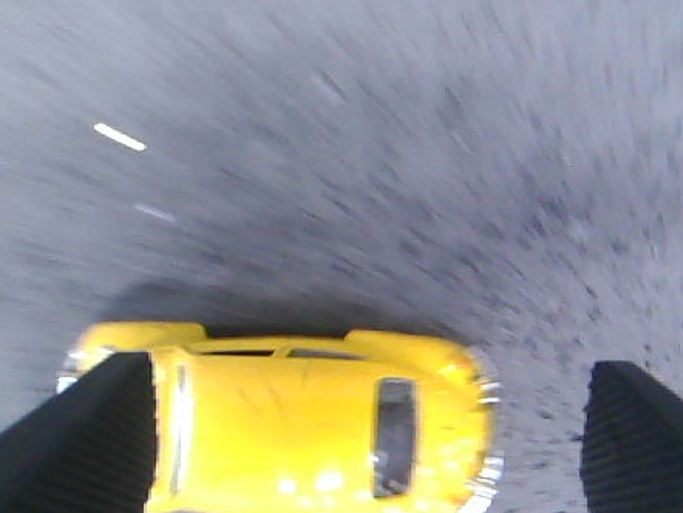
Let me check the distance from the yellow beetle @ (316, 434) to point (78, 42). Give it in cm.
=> It's about 13.3 centimetres.
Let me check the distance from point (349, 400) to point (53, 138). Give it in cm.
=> It's about 11.7 centimetres.
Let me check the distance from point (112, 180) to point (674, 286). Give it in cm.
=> It's about 15.3 centimetres.
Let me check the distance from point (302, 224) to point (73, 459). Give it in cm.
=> It's about 12.2 centimetres.
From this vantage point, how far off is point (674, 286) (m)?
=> Roughly 0.189 metres from the viewpoint.
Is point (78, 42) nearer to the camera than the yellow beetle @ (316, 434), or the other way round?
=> Going with the yellow beetle @ (316, 434).
